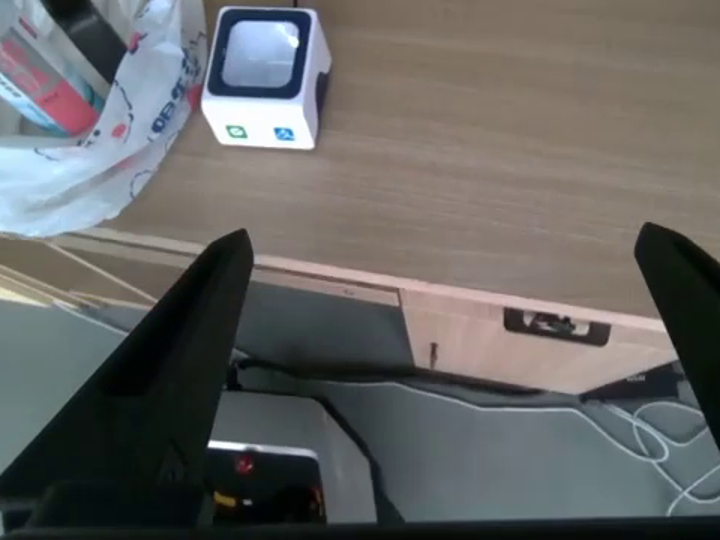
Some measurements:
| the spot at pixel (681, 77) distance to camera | 44.8 cm |
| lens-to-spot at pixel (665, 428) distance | 100.7 cm |
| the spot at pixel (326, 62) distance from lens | 48.3 cm |
